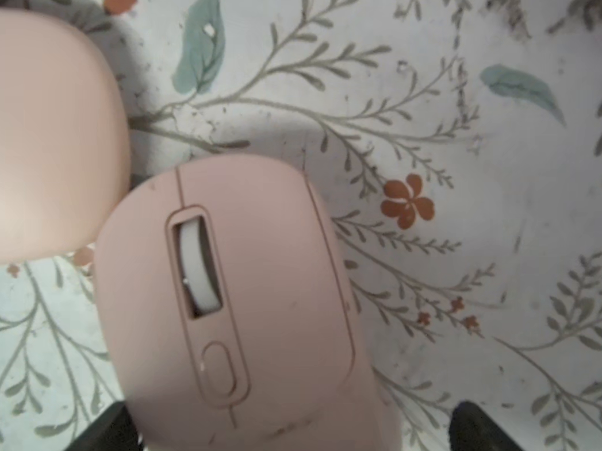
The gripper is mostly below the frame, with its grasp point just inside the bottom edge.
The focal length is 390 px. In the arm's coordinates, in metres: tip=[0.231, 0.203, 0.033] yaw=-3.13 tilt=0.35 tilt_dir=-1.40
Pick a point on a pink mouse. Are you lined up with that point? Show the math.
Pink mouse: at (243, 324)
Going straight down, the gripper lands at: (297, 427)
Gap right in the image ~ -0.011 m
Gap up in the image ~ 0.030 m
Image right, in the arm's axes = (cos(yaw), sin(yaw)) = (cos(-3.13), sin(-3.13)) = (-1.000, -0.012)
Image up, in the arm's axes = (-sin(yaw), cos(yaw)) = (0.012, -1.000)
Move = gap right * image right + gap up * image up = -0.011 * (-1.000, -0.012) + 0.030 * (0.012, -1.000) = (0.011, -0.030) m
New position = tip + move = (0.231, 0.203) + (0.011, -0.030) = (0.242, 0.173) m
Distance to move = sqrt(0.011**2 + (-0.030)**2) = 0.032 m
Lined up (within 0.02 m)? 0.032 >= 0.02, so no
